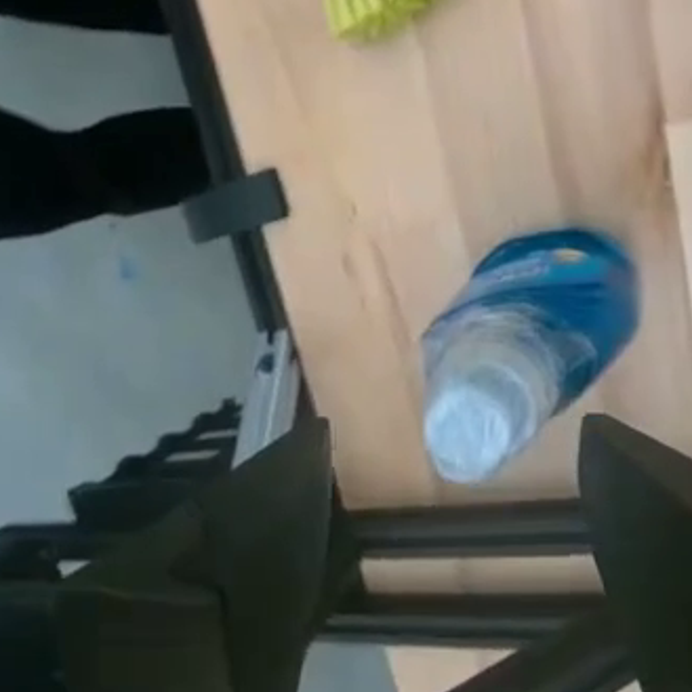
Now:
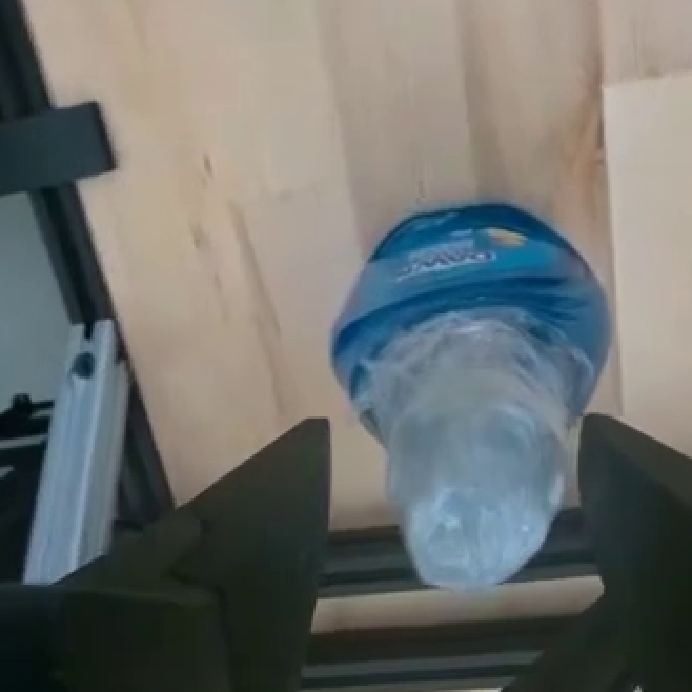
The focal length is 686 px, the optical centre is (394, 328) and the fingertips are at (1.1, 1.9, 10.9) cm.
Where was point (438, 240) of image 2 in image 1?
[516, 259]
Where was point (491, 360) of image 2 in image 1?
[497, 337]
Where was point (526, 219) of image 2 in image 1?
[598, 240]
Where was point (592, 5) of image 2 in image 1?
[650, 61]
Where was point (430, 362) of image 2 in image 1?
[457, 338]
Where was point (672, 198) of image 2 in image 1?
out of view
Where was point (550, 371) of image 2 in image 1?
[545, 346]
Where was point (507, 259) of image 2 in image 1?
[556, 271]
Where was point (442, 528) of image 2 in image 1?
[445, 435]
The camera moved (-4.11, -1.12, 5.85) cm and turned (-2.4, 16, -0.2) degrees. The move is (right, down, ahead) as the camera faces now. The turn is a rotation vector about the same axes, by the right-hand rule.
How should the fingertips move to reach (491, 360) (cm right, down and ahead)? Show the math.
In image 1: (497, 337)
Lens distortion: small
Corrected for the turn = (497, 337) rotated by (2.4, -16, 0.2) degrees = (304, 308)
Shift in x = 304 - 491 = -187 px
Pixels from centre = 304 - 394 = -90 px
Depth = (focal length * move right - pixels from centre * move ahead) / shift = (686 * (-4.11) - (-90) * 5.85) / (-187) = (-2819.46 - (-526.5)) / (-187) = -2292.96 / (-187) = 12.3 cm
Right of the camera = (x - centre x) * depth / focal length = (491 - 394) * 12.3 / 686 = 1.7 cm
Down from the camera = (y - centre y) * depth / focal length = (360 - 328) * 12.3 / 686 = 0.6 cm
From the fingertips = (right, down, depth) - fingertips = (1.7, 0.6, 12.3) - (1.1, 1.9, 10.9) = (0.6, -1.3, 1.4) cm
Is that point where the fingertips would close? no
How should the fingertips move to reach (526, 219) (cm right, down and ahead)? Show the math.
In image 1: (598, 240)
Lens distortion: small
Corrected for the turn = (598, 240) rotated by (2.4, -16, 0.2) degrees = (402, 215)
Shift in x = 402 - 526 = -124 px
Pixels from centre = 402 - 394 = 8 px
Depth = (focal length * move right - pixels from centre * move ahead) / shift = (686 * (-4.11) - 8 * 5.85) / (-124) = (-2819.46 - 46.8) / (-124) = -2866.26 / (-124) = 23.1 cm
Right of the camera = (x - centre x) * depth / focal length = (526 - 394) * 23.1 / 686 = 4.4 cm
Down from the camera = (y - centre y) * depth / focal length = (219 - 328) * 23.1 / 686 = -3.7 cm
From the fingertips = (right, down, depth) - fingertips = (4.4, -3.7, 23.1) - (1.1, 1.9, 10.9) = (3.3, -5.6, 12.2) cm
Is that point where the fingertips would close? no
